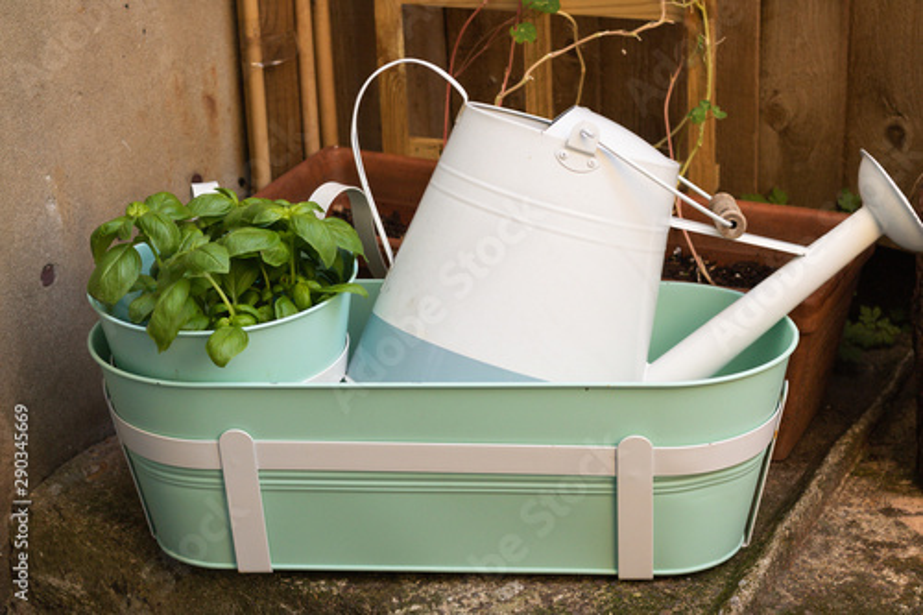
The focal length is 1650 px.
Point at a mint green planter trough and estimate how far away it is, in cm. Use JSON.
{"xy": [460, 464], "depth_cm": 92.7}
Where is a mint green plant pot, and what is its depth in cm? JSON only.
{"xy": [257, 361], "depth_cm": 92.5}
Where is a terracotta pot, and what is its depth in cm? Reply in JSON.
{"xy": [761, 220], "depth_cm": 117.2}
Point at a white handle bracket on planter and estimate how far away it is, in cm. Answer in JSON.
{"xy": [449, 458], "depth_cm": 92.7}
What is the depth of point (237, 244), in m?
0.906
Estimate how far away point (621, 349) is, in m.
0.956
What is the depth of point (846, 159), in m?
1.311
